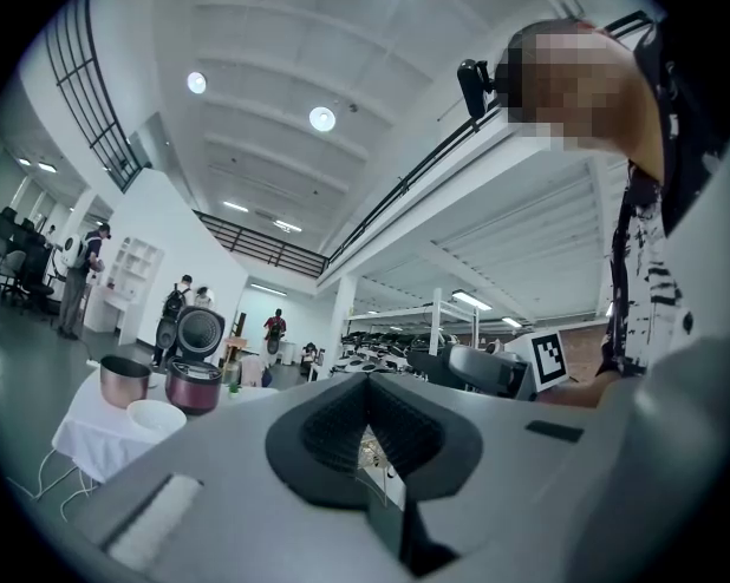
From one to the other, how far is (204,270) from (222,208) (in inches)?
267.15

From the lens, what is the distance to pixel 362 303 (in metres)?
5.939

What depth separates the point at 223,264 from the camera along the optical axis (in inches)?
119.63

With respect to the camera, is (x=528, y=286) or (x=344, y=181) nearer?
(x=528, y=286)

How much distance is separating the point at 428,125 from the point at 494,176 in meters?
3.437

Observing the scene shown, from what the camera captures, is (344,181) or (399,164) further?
(344,181)

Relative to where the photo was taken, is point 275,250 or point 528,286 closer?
point 528,286

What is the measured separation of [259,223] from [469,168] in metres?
9.340

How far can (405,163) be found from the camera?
3990mm

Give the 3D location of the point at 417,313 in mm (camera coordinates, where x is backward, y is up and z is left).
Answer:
(-1458, -184, -438)

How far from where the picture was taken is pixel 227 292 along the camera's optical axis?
118.61 inches

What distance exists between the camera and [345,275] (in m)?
3.272

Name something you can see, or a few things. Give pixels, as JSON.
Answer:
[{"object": "pot", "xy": [125, 382]}]

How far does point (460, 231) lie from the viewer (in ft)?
6.372

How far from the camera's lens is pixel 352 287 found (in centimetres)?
324.8

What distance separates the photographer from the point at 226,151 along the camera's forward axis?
14.182 feet

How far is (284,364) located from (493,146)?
21.911ft

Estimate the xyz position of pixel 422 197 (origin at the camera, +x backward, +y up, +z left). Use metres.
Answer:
(-1.602, 0.928, -0.571)
